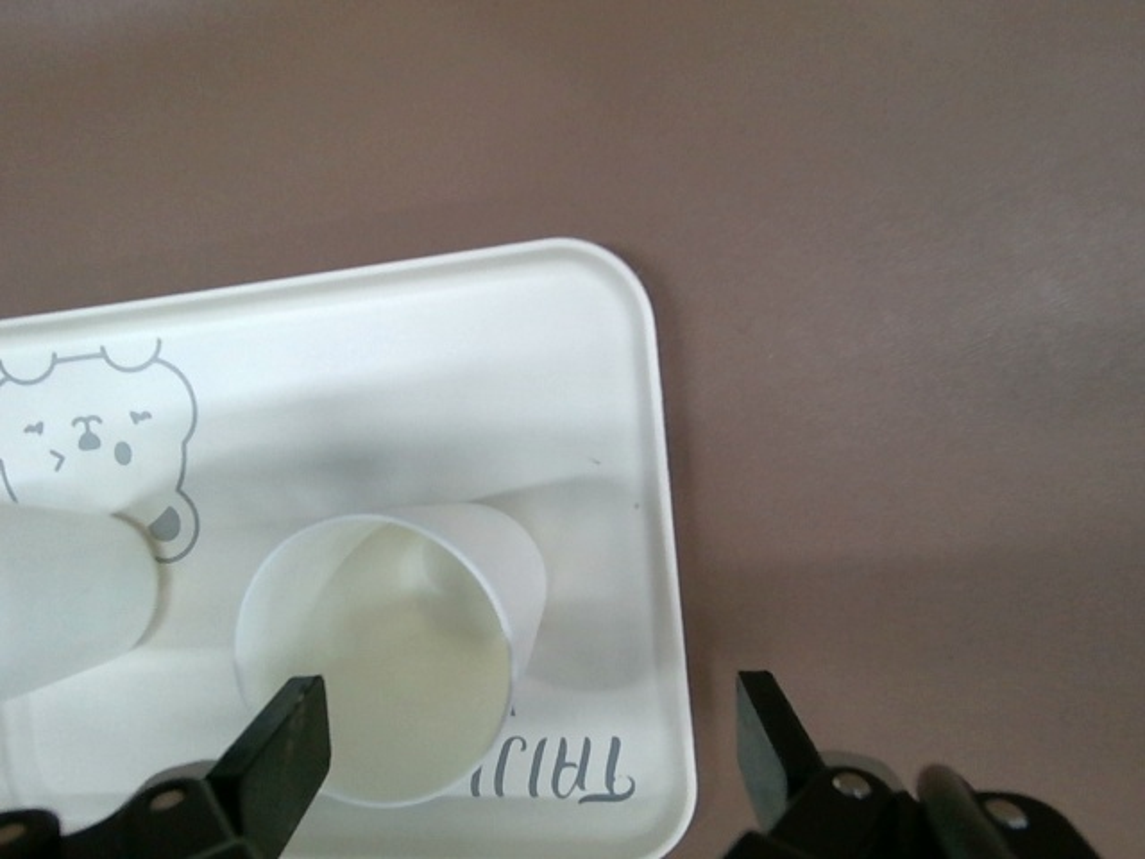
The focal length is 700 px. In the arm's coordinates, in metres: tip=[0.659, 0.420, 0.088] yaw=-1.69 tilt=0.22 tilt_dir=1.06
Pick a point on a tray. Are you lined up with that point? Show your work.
Tray: pixel (491, 376)
Where the gripper would land: (593, 591)
Offset right in the picture ≈ -0.036 m
Offset up in the picture ≈ 0.077 m
Picture right, in the arm's axes = (cos(yaw), sin(yaw)) = (cos(-1.69), sin(-1.69)) = (-0.119, -0.993)
Picture up, in the arm's axes = (-sin(yaw), cos(yaw)) = (0.993, -0.119)
Move = offset right * picture right + offset up * picture up = -0.036 * (-0.119, -0.993) + 0.077 * (0.993, -0.119) = (0.081, 0.027) m
Goal = tip + move = (0.659, 0.420) + (0.081, 0.027) = (0.740, 0.447) m
Distance to move = sqrt(0.081^2 + 0.027^2) = 0.085 m
Lined up (within 0.02 m)? 0.085 >= 0.02, so no
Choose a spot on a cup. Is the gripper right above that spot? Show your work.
Cup: pixel (77, 571)
Where the gripper would land: (593, 591)
Offset right in the picture ≈ -0.184 m
Offset up in the picture ≈ 0.008 m
Picture right, in the arm's axes = (cos(yaw), sin(yaw)) = (cos(-1.69), sin(-1.69)) = (-0.119, -0.993)
Picture up, in the arm's axes = (-sin(yaw), cos(yaw)) = (0.993, -0.119)
Move = offset right * picture right + offset up * picture up = -0.184 * (-0.119, -0.993) + 0.008 * (0.993, -0.119) = (0.030, 0.182) m
Goal = tip + move = (0.659, 0.420) + (0.030, 0.182) = (0.689, 0.602) m
Distance to move = sqrt(0.030^2 + 0.182^2) = 0.184 m
Lined up (within 0.02 m)? 0.184 >= 0.02, so no
